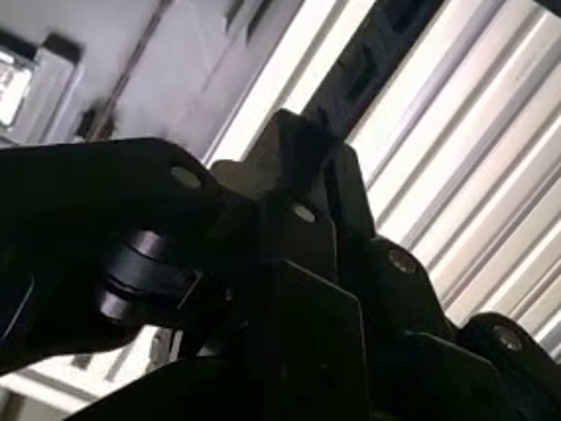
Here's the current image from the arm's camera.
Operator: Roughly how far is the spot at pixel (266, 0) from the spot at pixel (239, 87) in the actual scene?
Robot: 50 millimeters.
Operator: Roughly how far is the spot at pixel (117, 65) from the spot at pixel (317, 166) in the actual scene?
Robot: 237 millimeters.
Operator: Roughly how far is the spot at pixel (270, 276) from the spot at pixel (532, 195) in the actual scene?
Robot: 329 millimeters.
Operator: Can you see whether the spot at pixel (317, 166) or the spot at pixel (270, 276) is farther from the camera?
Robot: The spot at pixel (317, 166).
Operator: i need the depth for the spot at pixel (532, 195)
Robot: 397 millimeters.
